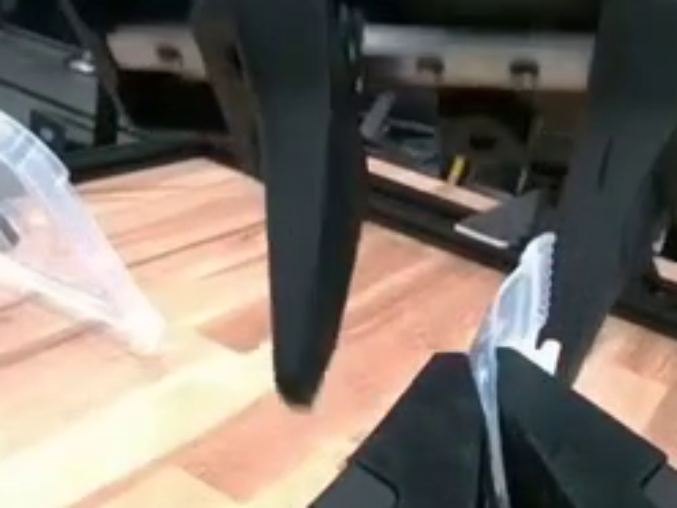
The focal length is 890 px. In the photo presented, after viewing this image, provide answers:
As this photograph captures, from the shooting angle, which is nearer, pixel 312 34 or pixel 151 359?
pixel 312 34

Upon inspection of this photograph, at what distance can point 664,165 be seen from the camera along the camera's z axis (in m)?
0.162

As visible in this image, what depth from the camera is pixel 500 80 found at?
18.6 cm

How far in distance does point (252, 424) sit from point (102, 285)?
0.352 feet

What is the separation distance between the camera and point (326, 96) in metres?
0.168

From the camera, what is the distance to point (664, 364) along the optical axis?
2.046 feet

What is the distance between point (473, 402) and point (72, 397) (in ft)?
1.341

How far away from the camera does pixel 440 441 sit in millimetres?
78

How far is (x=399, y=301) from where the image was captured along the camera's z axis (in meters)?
0.648

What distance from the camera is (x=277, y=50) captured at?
0.171 m

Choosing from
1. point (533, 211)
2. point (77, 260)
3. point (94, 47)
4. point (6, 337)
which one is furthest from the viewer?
point (533, 211)

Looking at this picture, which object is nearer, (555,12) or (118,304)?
(555,12)

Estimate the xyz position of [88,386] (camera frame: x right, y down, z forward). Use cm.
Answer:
(-13.2, 7.0, 47.7)

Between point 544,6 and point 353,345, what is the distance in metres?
0.413

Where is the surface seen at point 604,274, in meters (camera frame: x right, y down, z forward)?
(0.044, 0.003, 0.143)

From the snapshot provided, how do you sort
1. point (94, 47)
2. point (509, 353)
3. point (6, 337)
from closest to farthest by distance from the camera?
1. point (509, 353)
2. point (94, 47)
3. point (6, 337)

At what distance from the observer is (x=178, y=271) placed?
0.629 m

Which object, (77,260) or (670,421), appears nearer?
(77,260)

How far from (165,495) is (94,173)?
1.418 feet

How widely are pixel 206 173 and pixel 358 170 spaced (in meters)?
0.674

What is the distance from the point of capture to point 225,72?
0.184m

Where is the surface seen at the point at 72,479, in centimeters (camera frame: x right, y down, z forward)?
(-11.9, 10.1, 40.5)

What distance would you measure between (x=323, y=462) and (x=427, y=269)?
290 millimetres
